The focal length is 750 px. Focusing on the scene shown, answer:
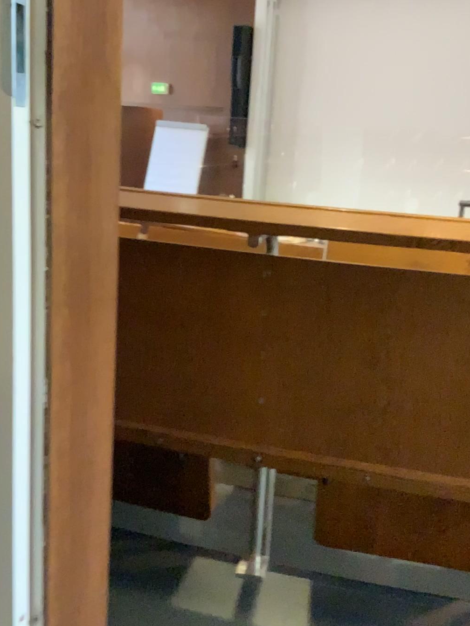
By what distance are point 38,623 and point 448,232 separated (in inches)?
33.6

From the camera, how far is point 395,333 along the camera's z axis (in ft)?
4.57

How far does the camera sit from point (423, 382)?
1.41m

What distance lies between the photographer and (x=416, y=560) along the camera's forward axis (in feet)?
5.54

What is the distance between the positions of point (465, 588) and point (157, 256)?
4.08 feet

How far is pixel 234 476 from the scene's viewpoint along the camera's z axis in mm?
1953

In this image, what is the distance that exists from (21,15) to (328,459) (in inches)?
46.0

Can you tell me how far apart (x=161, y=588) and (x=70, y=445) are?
1.00 meters

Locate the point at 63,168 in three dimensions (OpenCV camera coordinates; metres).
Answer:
(-0.12, -0.10, 0.54)

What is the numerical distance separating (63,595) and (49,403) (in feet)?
0.59

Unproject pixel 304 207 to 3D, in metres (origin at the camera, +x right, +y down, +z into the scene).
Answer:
(0.12, -0.19, 1.31)

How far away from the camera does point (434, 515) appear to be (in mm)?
1591

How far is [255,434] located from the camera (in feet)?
5.03

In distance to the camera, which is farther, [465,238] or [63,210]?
[465,238]

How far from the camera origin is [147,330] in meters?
1.54

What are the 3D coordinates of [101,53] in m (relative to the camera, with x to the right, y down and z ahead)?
(-0.10, -0.19, 0.56)

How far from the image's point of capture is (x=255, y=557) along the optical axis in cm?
163

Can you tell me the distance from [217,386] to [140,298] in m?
0.24

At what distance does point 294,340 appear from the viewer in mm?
1451
